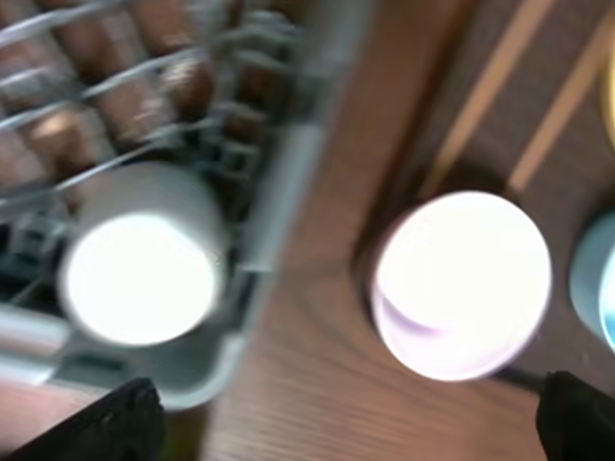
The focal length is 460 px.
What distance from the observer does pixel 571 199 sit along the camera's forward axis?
335mm

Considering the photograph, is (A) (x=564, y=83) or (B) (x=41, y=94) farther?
(A) (x=564, y=83)

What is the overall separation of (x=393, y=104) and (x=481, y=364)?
0.179 m

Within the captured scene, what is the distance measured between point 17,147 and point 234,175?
11.3 cm

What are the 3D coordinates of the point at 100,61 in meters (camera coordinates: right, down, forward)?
(-0.111, -0.091, 0.258)

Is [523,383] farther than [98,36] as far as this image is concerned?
Yes

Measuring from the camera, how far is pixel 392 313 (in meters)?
0.313

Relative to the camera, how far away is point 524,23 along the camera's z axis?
0.302 m

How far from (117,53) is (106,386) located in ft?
0.567

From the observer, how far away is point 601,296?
0.319 metres

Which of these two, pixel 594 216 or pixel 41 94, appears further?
pixel 594 216

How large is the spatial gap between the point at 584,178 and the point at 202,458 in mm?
343

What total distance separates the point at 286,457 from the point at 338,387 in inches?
2.48

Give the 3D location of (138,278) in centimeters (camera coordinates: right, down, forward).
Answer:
(-6.6, 1.9, 18.7)

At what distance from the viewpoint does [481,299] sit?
323 millimetres

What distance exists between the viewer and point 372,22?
11.26 inches

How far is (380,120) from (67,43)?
0.594 feet

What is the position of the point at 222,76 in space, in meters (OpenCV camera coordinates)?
(-0.048, -0.088, 0.269)

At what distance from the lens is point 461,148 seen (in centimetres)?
31.1

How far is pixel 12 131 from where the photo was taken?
254mm

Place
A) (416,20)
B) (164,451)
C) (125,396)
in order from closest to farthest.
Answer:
(125,396) → (416,20) → (164,451)

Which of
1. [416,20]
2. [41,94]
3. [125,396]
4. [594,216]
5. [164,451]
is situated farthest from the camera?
[594,216]

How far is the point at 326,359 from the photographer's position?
1.061ft
